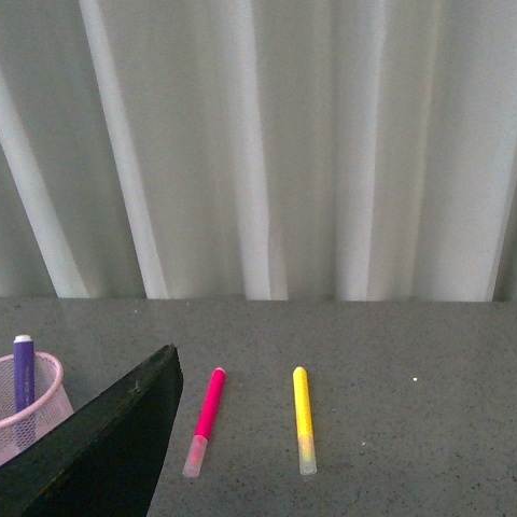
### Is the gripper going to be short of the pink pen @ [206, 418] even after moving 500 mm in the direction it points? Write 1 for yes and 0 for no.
0

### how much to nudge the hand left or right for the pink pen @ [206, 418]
0.122 m to the left.

